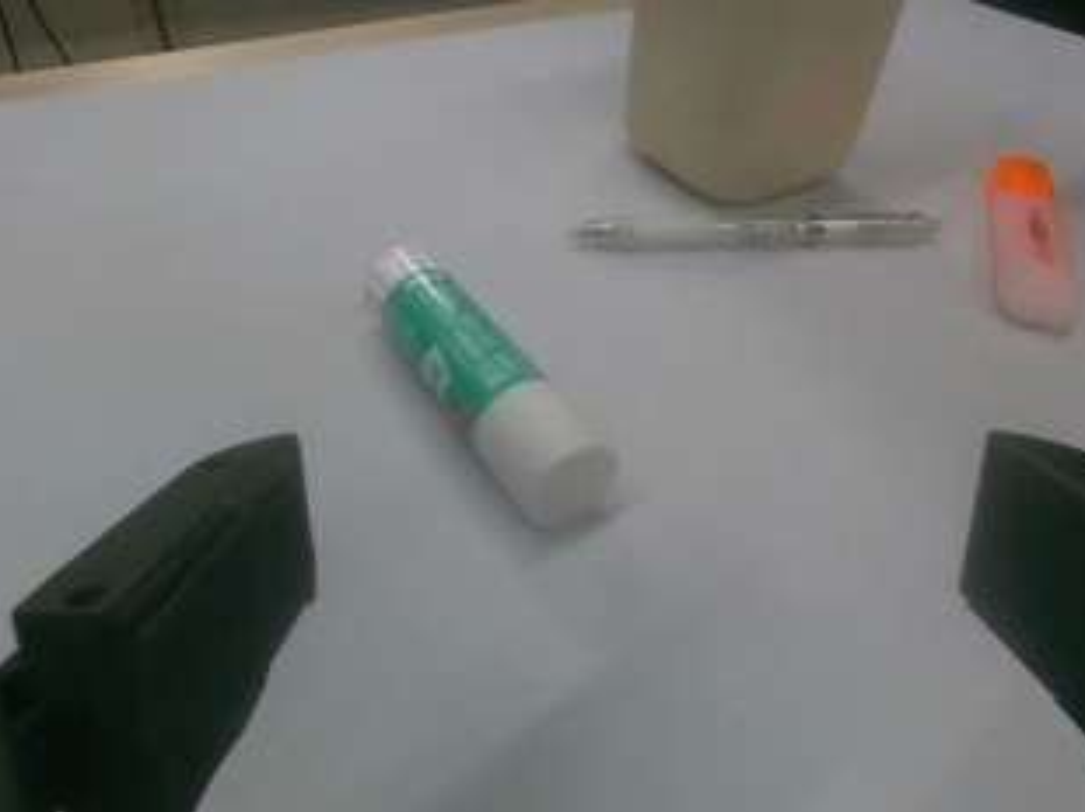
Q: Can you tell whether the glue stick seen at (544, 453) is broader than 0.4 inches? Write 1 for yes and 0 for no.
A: 1
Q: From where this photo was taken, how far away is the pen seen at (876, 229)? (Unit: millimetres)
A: 292 millimetres
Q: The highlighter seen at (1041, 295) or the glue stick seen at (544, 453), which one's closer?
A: The glue stick
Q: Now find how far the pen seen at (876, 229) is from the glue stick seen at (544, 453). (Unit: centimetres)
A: 19.1 centimetres
